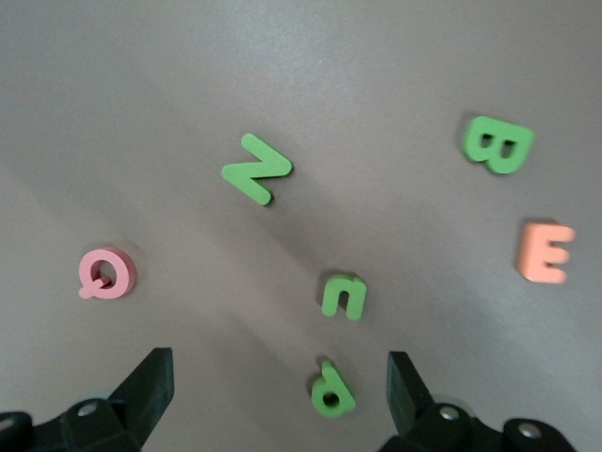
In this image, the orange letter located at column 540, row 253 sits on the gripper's right.
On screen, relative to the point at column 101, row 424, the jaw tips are higher.
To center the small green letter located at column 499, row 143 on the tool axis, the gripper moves 11.1 cm right and 10.4 cm up.
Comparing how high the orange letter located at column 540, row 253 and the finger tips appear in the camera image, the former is higher.
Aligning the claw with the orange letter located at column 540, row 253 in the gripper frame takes 13.8 cm right and 4.6 cm up.
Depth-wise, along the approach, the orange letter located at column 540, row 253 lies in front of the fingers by 3.6 cm.
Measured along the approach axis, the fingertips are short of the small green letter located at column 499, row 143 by 3.2 cm.
